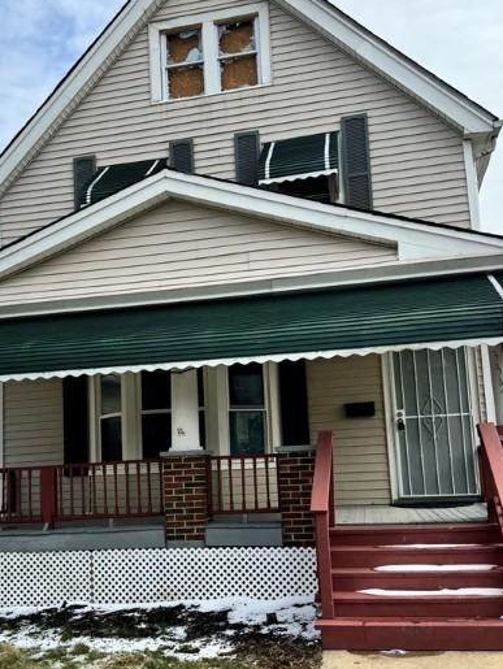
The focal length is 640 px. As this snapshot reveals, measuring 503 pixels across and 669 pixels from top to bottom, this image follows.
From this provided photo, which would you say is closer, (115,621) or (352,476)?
(115,621)

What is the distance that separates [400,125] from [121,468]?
6.38 meters

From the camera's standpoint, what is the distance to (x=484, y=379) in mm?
8731

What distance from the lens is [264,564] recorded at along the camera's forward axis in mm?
6912

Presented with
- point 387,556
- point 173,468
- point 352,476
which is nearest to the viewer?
point 387,556

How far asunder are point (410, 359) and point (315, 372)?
4.19 ft

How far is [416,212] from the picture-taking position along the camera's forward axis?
9.47m

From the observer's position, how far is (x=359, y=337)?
21.3 feet

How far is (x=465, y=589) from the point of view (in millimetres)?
5620

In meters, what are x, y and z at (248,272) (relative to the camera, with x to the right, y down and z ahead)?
(-0.04, -0.73, 7.71)

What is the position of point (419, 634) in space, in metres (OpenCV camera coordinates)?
(1.36, 2.44, 5.15)

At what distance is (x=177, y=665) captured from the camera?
16.5 feet

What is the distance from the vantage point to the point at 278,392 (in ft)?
28.8

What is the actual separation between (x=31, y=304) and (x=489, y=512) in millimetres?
5780

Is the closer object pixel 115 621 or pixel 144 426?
pixel 115 621

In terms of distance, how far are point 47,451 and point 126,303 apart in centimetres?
335

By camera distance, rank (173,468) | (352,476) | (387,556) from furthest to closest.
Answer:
(352,476) → (173,468) → (387,556)

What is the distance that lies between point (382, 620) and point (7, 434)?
676 cm

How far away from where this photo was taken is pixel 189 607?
22.2 feet

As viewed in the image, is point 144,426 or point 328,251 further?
point 144,426

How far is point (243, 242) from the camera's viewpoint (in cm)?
782

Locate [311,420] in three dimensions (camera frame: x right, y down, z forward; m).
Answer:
(0.83, 1.20, 8.94)

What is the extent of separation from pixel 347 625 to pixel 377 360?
4.26 m
